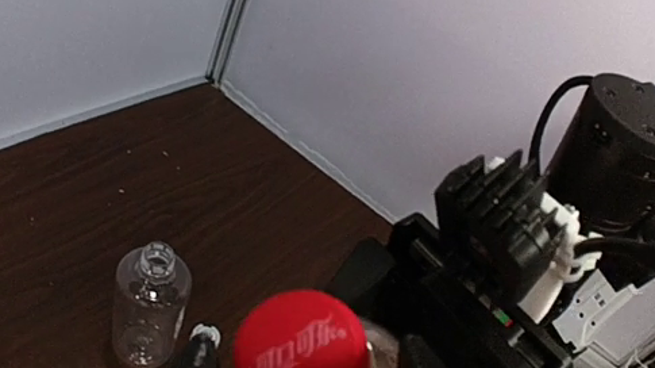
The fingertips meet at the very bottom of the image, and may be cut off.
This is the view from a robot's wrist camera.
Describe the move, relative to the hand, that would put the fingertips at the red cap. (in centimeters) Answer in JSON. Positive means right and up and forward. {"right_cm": -0.1, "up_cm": 0.9, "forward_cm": -0.6}
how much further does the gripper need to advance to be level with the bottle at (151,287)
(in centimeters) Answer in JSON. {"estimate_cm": 19.5}
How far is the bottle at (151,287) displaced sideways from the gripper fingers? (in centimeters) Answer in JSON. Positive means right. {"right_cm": -12.9}
